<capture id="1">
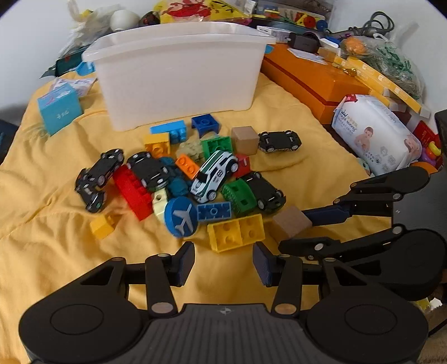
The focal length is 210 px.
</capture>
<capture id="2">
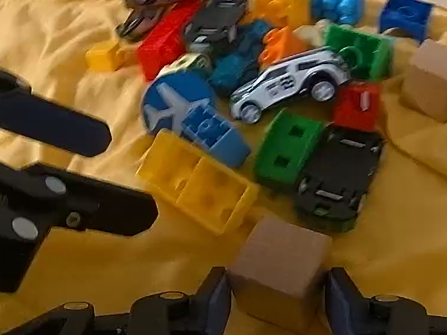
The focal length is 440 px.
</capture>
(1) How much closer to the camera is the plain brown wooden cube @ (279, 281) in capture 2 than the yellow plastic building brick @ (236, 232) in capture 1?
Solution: 2.0 in
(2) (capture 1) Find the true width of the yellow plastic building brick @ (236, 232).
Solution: 1.0 in
